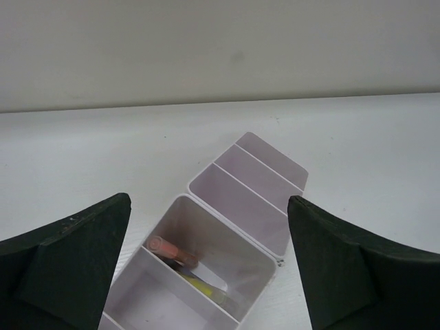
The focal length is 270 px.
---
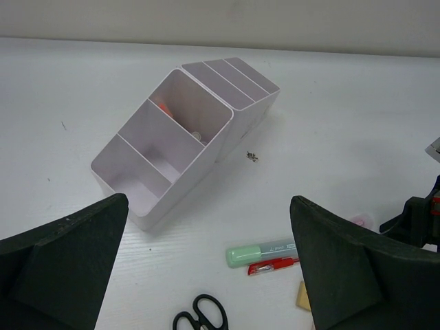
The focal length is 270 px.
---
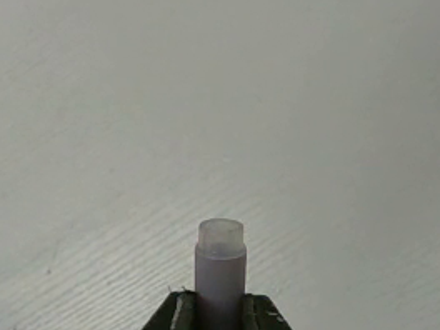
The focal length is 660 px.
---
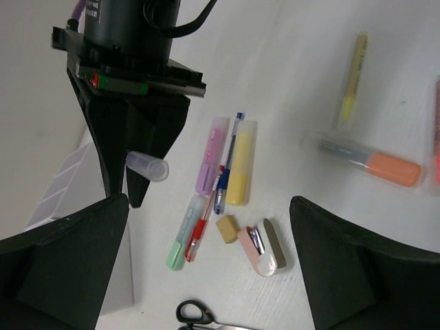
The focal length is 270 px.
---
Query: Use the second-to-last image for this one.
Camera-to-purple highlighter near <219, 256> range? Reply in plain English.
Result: Approximately 13.9 cm.
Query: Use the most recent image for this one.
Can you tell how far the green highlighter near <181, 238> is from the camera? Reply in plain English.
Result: 39.5 cm or so.
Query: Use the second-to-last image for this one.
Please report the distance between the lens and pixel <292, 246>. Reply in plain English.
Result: Estimated at 30.6 cm.
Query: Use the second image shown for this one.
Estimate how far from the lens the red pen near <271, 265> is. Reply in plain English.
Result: 35.9 cm or so.
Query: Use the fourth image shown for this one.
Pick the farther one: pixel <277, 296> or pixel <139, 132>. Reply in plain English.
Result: Pixel <277, 296> lies farther out.
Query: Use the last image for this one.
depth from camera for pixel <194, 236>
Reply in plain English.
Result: I'd say 38.9 cm.
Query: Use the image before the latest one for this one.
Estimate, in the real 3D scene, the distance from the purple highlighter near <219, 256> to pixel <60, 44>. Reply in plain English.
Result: Somewhere around 27.2 cm.
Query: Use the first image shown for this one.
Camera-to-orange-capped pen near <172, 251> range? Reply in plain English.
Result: Roughly 22.8 cm from the viewpoint.
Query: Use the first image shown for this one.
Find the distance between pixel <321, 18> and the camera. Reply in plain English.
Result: Around 35.0 cm.
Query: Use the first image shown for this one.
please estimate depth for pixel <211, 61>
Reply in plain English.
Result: Its depth is about 36.8 cm.
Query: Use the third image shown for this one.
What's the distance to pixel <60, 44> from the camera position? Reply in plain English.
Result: Somewhere near 37.9 cm.
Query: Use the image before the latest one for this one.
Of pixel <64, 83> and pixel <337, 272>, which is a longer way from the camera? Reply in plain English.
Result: The more distant is pixel <64, 83>.
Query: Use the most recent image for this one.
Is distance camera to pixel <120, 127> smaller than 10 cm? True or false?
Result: False.
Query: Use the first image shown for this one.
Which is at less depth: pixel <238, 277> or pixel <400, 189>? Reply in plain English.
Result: Closer: pixel <238, 277>
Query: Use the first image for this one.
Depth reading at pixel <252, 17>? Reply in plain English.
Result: About 32.3 cm from the camera.
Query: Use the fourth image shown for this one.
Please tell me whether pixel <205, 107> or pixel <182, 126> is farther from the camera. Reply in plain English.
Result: Pixel <205, 107>.
